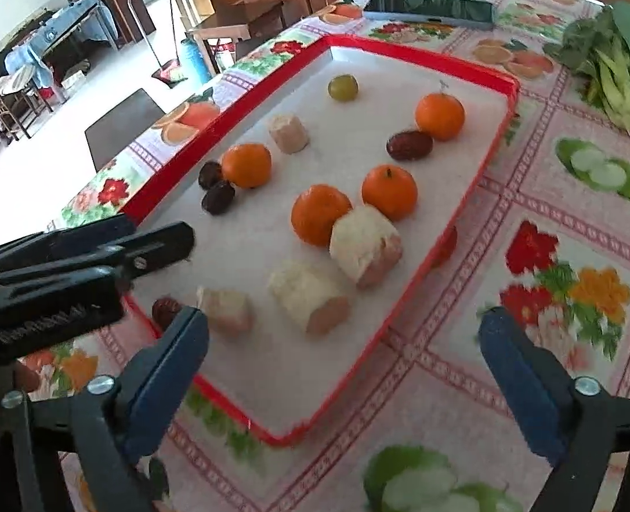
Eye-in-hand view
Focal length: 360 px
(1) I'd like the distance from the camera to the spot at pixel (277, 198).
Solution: About 0.247 m.
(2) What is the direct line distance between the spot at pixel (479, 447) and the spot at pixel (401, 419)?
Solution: Around 0.043 m.
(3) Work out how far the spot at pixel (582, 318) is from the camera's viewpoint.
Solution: It's 0.157 m away.
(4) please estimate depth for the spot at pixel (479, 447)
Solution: Maybe 0.144 m.
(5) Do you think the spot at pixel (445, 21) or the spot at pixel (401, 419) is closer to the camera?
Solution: Closer: the spot at pixel (401, 419)
